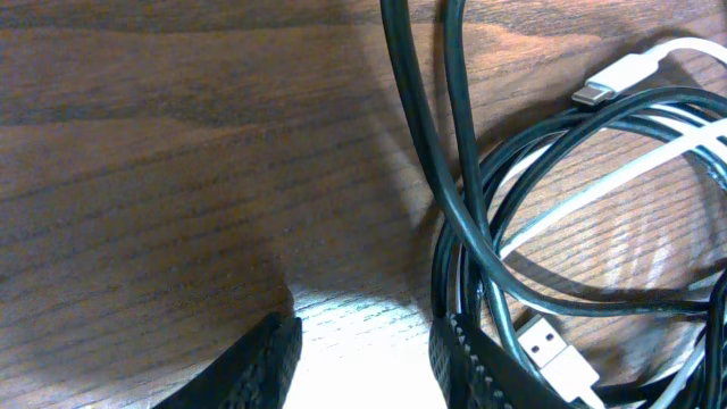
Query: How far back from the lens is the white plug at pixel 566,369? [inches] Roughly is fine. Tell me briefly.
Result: Estimated at 5 inches.
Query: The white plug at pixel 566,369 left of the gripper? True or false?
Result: False.
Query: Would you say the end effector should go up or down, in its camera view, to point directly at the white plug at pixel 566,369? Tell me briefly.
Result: Down, in its own frame.
